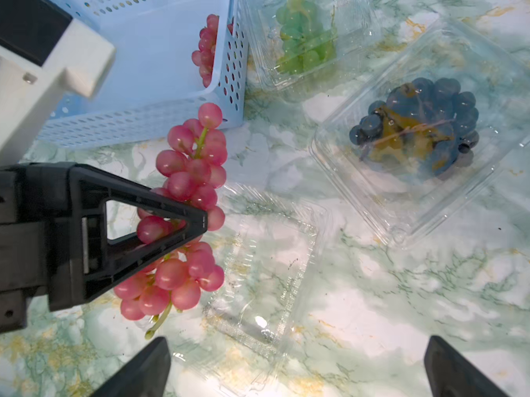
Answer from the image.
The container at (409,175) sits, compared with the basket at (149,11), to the right in the photo.
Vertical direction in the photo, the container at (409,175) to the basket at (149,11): up.
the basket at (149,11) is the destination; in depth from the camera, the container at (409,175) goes farther
